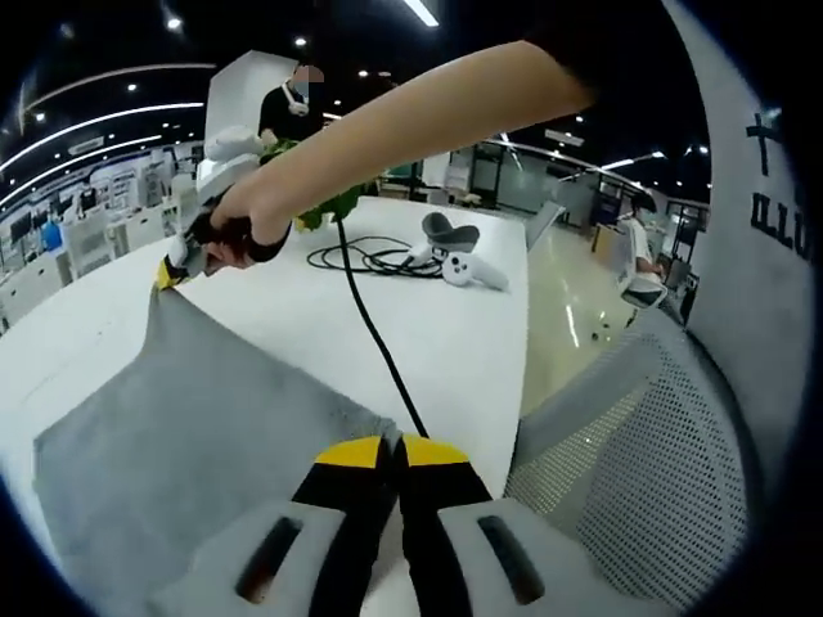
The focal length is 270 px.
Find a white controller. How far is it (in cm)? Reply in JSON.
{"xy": [464, 269], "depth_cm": 52.3}
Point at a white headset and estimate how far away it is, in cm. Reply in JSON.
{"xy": [296, 108], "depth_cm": 113.9}
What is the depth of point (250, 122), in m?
2.20
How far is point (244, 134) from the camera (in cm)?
18.4
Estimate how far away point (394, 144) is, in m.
0.15
